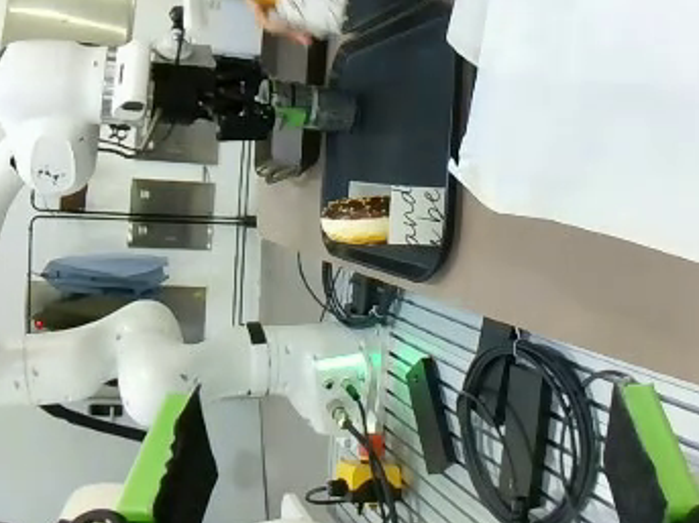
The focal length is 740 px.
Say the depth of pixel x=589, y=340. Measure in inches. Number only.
18.8
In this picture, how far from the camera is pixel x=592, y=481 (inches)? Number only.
26.4
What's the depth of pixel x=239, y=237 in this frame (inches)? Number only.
169.5
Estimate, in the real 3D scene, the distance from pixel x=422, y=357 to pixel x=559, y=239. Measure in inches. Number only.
20.1
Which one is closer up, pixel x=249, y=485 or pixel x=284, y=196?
pixel x=284, y=196
